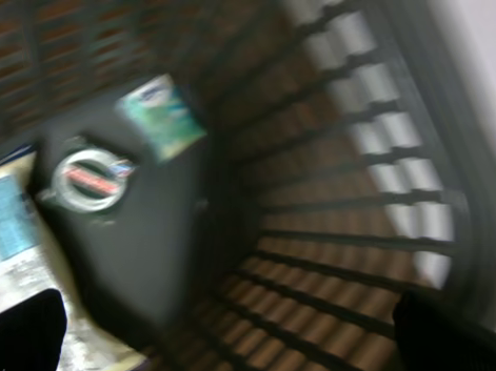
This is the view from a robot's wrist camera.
1. If the robot's rightward approach in the camera view was meant to end in line with the round silver-and-red label seen at (94, 181), which error did it make, overshot or stopped short?
overshot
2. With x increasing rightward, is the step dx from the image centre to the small green-and-white packet seen at (159, 117) positive?
no
3. Zoomed in at the top of this image and scrolling down, which of the round silver-and-red label seen at (94, 181) or the small green-and-white packet seen at (159, 117) comes into view first?
the small green-and-white packet
4. Scanning this photo from top to bottom, which of the round silver-and-red label seen at (94, 181) or the small green-and-white packet seen at (159, 117) do you reach last?
the round silver-and-red label
5. To grab the small green-and-white packet seen at (159, 117), should the gripper move toward the left or right side of the image?
left
